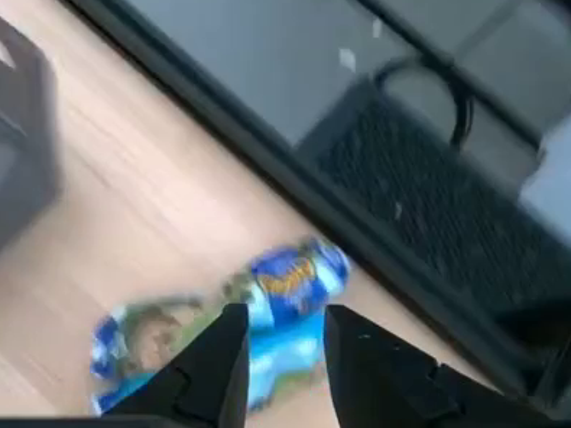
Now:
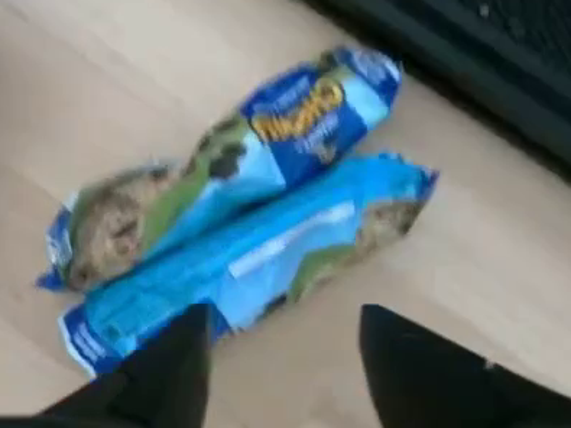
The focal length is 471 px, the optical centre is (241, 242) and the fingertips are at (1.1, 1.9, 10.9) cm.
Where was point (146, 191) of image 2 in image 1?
[186, 314]
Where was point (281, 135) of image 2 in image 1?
[276, 291]
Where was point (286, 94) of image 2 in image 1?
[280, 264]
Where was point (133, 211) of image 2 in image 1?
[175, 326]
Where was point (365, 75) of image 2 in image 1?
[328, 259]
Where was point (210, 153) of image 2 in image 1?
[232, 295]
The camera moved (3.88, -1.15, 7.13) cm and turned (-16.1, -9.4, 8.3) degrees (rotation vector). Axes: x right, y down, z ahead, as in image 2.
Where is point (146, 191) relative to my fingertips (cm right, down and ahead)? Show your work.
Same point in image 1: (186, 314)
Lens distortion: small
With the camera's turn undone = (186, 314) rotated by (16.1, 9.4, -8.3) degrees = (265, 182)
Parallax in x = 265 - 146 = 119 px
Pixels from centre = 265 - 241 = 24 px
Depth = (focal length · move right - pixels from centre · move ahead) / parallax = (471 · 3.88 - 24 · 7.13) / 119 = (1827.48 - 171.12) / 119 = 1656.36 / 119 = 13.9 cm
Right of the camera = (x - centre x) · depth / focal length = (146 - 241) · 13.9 / 471 = -2.8 cm
Down from the camera = (y - centre y) · depth / focal length = (191 - 242) · 13.9 / 471 = -1.5 cm
Offset = (right, down, depth) - fingertips = (-2.8, -1.5, 13.9) - (1.1, 1.9, 10.9) = (-3.9, -3.4, 3.0) cm
Between the fingers? no
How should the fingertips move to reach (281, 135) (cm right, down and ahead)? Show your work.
Same point in image 1: (276, 291)
Lens distortion: small
With the camera's turn undone = (276, 291) rotated by (16.1, 9.4, -8.3) degrees = (354, 146)
Parallax in x = 354 - 281 = 73 px
Pixels from centre = 354 - 241 = 113 px
Depth = (focal length · move right - pixels from centre · move ahead) / parallax = (471 · 3.88 - 113 · 7.13) / 73 = (1827.48 - 805.69) / 73 = 1021.79 / 73 = 14.0 cm
Right of the camera = (x - centre x) · depth / focal length = (281 - 241) · 14.0 / 471 = 1.2 cm
Down from the camera = (y - centre y) · depth / focal length = (135 - 242) · 14.0 / 471 = -3.2 cm
Offset = (right, down, depth) - fingertips = (1.2, -3.2, 14.0) - (1.1, 1.9, 10.9) = (0.1, -5.1, 3.1) cm
Between the fingers? no
